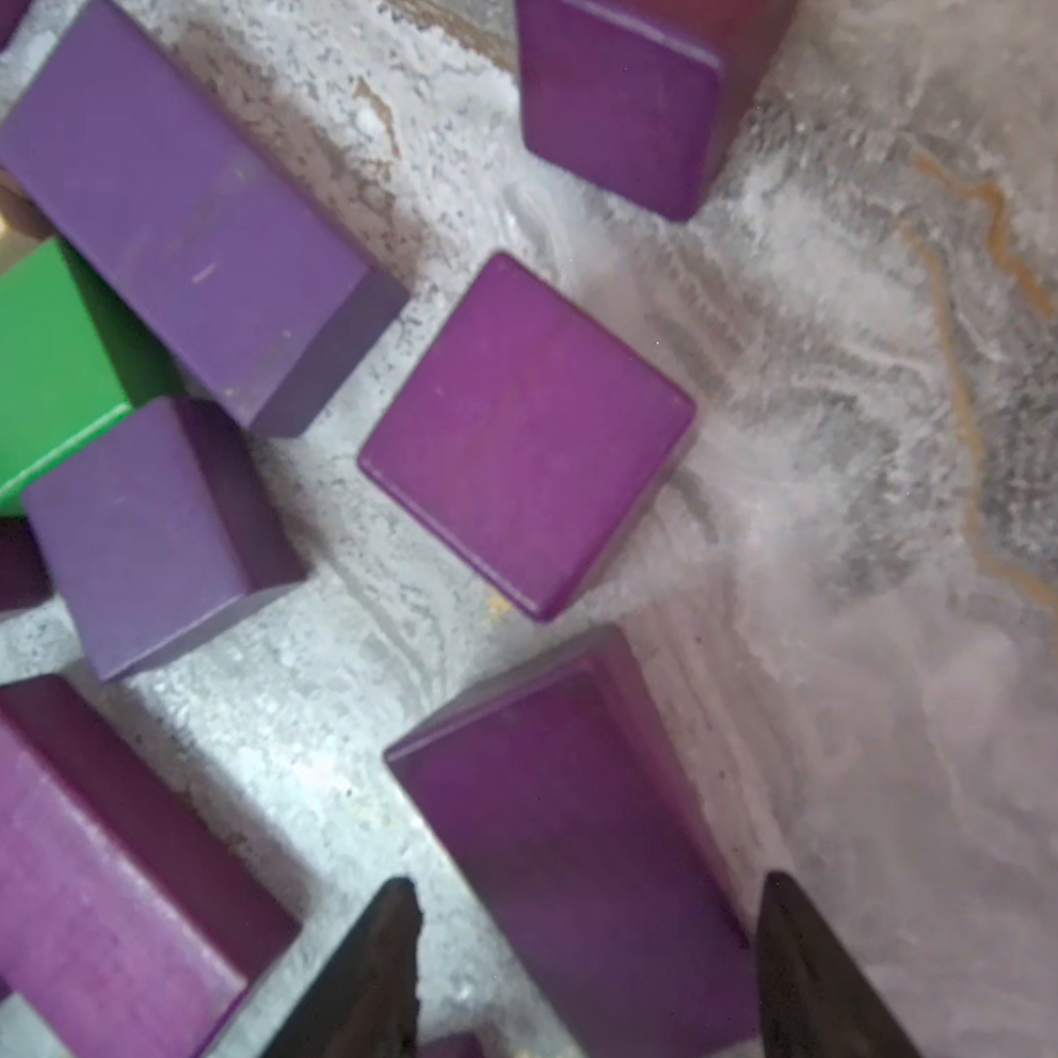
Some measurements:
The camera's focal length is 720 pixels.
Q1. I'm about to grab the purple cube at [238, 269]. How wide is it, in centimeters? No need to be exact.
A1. 3 cm

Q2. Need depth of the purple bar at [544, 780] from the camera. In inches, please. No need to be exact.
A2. 3 in

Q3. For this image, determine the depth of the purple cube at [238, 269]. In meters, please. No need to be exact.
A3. 0.10 m

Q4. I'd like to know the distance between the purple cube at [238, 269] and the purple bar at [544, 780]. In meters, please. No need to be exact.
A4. 0.08 m

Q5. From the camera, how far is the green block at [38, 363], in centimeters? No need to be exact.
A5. 11 cm

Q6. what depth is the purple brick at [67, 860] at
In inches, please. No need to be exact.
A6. 4 in

